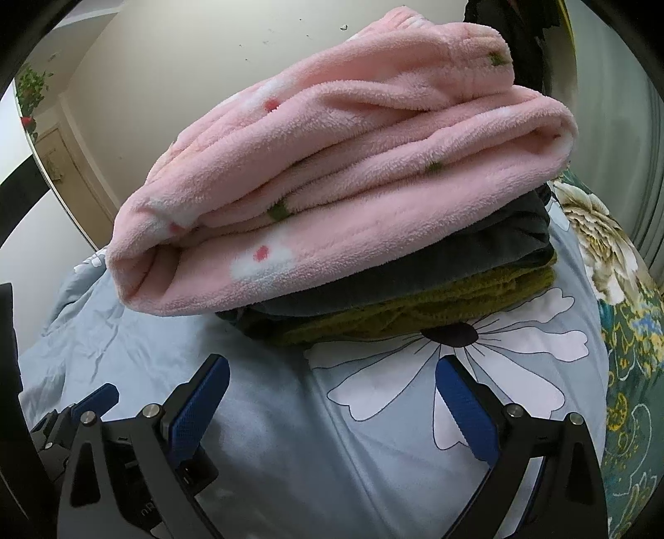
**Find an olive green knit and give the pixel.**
(415, 307)

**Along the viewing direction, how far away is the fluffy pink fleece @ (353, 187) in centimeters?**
10.5 cm.

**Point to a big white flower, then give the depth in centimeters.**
(477, 365), 16.1 cm

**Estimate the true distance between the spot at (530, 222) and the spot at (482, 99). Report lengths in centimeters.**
The distance is about 7.9 cm.

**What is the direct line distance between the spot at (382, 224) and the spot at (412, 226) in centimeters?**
Somewhere around 1.2 cm.

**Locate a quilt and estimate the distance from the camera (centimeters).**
(270, 435), 15.9 cm

